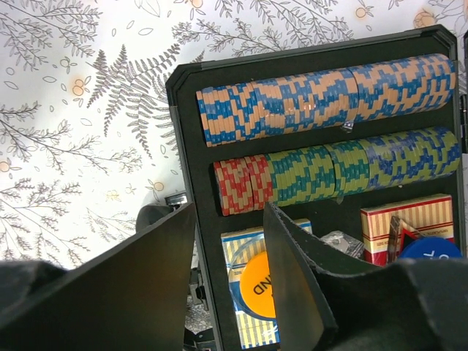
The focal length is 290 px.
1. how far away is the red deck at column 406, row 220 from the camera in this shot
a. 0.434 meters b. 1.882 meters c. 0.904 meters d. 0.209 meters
d. 0.209 meters
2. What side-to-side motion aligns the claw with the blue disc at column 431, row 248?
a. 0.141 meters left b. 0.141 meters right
b. 0.141 meters right
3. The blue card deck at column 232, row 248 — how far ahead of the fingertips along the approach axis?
0.008 meters
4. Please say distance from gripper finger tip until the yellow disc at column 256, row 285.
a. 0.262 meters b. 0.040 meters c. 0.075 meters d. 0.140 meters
c. 0.075 meters
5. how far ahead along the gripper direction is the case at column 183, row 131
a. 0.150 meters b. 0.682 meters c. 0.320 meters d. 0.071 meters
d. 0.071 meters
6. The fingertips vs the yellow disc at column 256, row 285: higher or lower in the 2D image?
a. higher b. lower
a. higher
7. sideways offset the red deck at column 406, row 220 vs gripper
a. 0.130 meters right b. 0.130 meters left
a. 0.130 meters right
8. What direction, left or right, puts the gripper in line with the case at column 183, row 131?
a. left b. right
a. left
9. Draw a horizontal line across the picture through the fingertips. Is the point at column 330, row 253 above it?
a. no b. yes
a. no
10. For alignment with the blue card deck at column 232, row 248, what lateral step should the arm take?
0.002 meters right
